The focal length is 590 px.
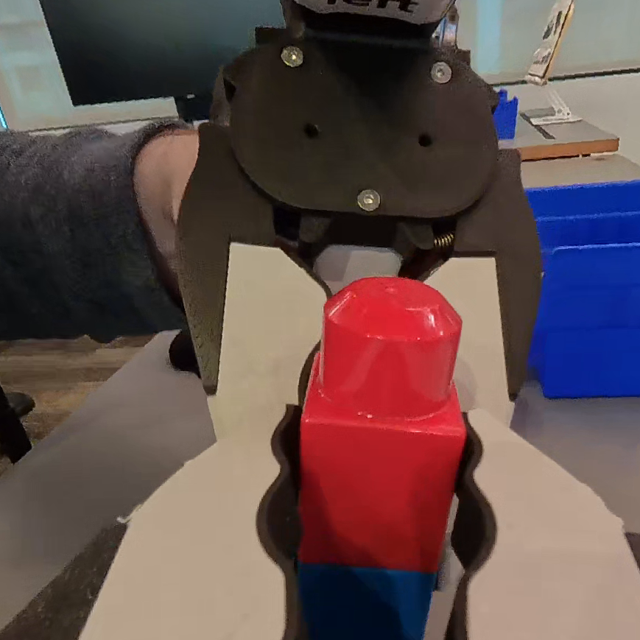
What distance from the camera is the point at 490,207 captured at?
17.5 centimetres

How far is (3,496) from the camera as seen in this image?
36.7cm

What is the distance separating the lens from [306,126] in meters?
0.174

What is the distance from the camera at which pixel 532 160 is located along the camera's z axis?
181.4cm

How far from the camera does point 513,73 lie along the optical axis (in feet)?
16.031

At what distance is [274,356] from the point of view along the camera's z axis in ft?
0.518

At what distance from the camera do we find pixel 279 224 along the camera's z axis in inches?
6.98

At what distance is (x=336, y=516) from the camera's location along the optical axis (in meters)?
0.116

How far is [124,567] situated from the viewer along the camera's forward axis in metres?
0.080
